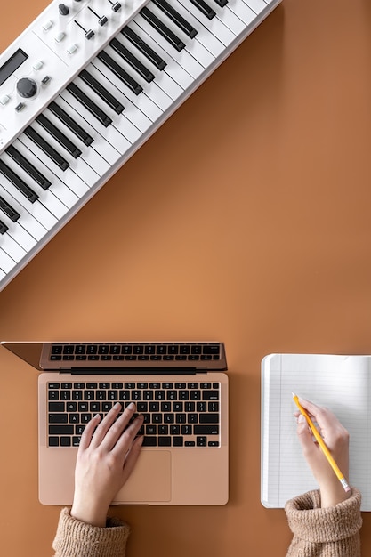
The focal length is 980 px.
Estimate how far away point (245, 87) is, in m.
1.629
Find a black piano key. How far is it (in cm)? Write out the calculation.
Location: (120, 72)
Endpoints: (99, 52), (141, 92)
Size in the image = sqrt((141 - 99)**2 + (92 - 52)**2) = 58 px
Physical size ~ 8.8 cm
Depth = focal length * physical size / size in the image = 980 * 8.8 / 58 = 148.7 cm
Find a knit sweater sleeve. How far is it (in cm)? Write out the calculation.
Location: (324, 527)
Endpoints: (288, 524), (359, 528)
Size in the image = sqrt((359 - 288)**2 + (528 - 524)**2) = 71 px
Physical size ~ 11.4 cm
Depth = focal length * physical size / size in the image = 980 * 11.4 / 71 = 157.4 cm
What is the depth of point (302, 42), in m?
1.627
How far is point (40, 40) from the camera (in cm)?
150.8
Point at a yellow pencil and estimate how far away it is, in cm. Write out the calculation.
Location: (322, 445)
Endpoints: (293, 392), (349, 490)
Size in the image = sqrt((349 - 293)**2 + (490 - 392)**2) = 113 px
Physical size ~ 17.9 cm
Depth = focal length * physical size / size in the image = 980 * 17.9 / 113 = 155.2 cm
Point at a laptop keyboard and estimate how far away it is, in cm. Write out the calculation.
Location: (150, 399)
Endpoints: (49, 408), (218, 414)
Size in the image = sqrt((218 - 49)**2 + (414 - 408)**2) = 169 px
Physical size ~ 27.9 cm
Depth = focal length * physical size / size in the image = 980 * 27.9 / 169 = 161.8 cm
